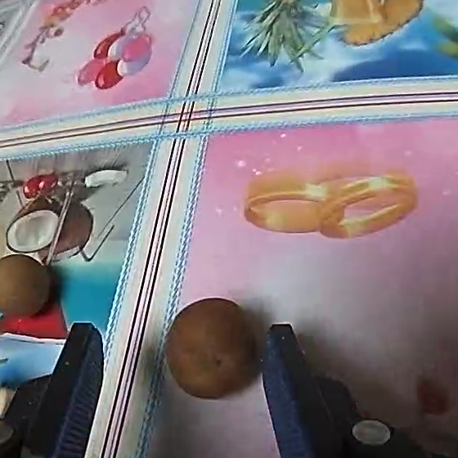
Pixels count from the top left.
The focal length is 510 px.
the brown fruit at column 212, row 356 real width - 2.2 cm
